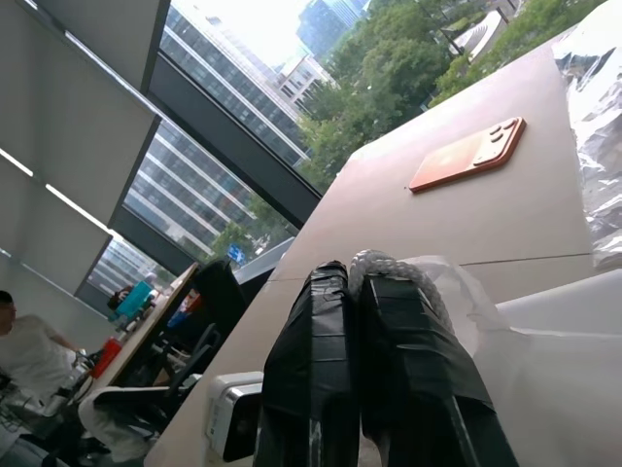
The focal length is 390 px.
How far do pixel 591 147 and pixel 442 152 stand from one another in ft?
0.78

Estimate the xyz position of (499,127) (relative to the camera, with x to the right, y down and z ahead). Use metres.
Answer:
(0.207, -0.118, 0.393)

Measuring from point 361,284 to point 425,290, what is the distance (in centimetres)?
1.3

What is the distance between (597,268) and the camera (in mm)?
178

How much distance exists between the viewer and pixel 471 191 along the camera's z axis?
1.256 ft

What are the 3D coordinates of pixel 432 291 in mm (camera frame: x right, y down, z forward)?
(28, 11, 81)

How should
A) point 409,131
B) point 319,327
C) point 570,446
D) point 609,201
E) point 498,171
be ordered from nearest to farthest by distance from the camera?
point 319,327, point 570,446, point 609,201, point 498,171, point 409,131

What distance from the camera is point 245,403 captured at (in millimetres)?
193

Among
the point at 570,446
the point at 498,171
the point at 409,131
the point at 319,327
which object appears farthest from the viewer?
the point at 409,131

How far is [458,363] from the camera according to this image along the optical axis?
6.1 cm

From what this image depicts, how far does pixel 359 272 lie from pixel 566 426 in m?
0.11

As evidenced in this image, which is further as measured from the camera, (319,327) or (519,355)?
(519,355)

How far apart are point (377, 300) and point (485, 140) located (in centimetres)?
40.0

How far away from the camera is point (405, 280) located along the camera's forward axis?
0.260 ft

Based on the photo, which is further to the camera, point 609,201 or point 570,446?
point 609,201

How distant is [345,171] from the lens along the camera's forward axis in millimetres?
769

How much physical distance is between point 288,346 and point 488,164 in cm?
37.7

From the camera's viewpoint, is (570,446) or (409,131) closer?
(570,446)

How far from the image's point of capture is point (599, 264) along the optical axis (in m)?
0.18

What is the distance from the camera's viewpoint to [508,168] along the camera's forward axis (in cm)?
35.4

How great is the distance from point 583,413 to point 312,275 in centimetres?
11.5

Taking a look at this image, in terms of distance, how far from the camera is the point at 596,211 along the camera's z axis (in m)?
0.22

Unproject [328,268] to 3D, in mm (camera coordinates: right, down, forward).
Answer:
(6, 6, 88)
